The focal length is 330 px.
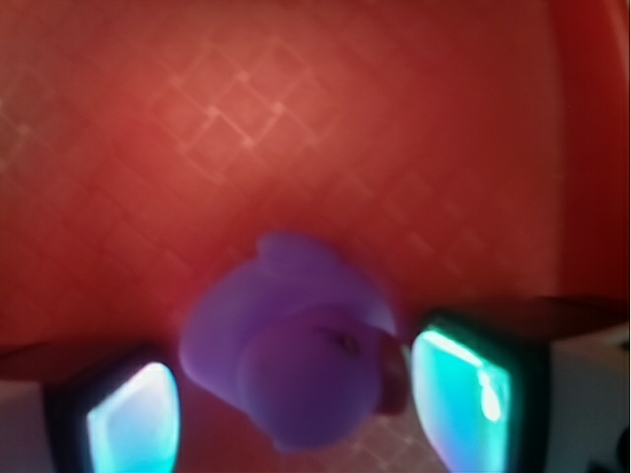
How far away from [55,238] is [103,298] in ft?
0.04

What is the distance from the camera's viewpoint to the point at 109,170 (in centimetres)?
5.7

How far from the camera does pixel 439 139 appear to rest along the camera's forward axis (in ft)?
0.20

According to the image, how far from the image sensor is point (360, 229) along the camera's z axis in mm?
62

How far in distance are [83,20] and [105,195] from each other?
32 mm

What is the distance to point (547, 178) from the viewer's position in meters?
0.06

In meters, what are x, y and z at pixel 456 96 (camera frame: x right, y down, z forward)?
(0.030, -0.028, 0.061)

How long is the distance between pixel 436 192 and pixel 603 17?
48 mm

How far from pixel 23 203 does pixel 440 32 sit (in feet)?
0.28

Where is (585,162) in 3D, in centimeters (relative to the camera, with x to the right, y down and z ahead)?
(5.8, -1.6, 6.1)

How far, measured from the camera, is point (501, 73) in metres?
0.06

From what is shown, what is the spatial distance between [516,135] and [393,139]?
2.6 cm

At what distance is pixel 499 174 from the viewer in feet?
0.21

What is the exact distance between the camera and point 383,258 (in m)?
0.06

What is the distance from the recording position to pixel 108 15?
5.3 cm

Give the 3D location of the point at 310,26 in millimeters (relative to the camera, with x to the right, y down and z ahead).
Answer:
(2, -39, 57)

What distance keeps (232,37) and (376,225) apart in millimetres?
43

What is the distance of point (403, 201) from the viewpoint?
0.06 metres
